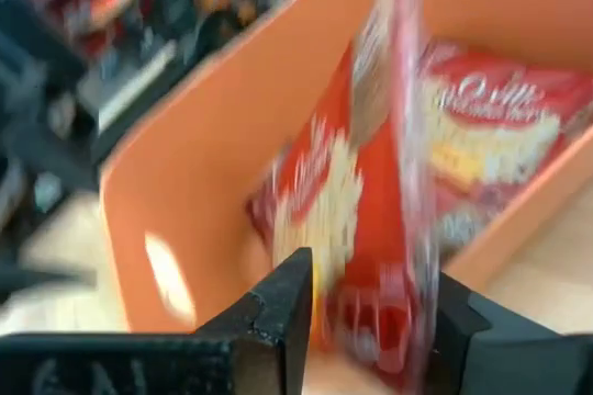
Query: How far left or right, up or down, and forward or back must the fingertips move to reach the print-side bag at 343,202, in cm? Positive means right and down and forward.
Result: -0.2, -2.1, -0.6
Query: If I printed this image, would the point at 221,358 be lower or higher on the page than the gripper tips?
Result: Lower.
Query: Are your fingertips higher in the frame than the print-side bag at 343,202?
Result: Nope.
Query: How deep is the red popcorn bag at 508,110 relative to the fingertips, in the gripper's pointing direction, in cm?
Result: 11.1
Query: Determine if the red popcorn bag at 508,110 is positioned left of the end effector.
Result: Nope.
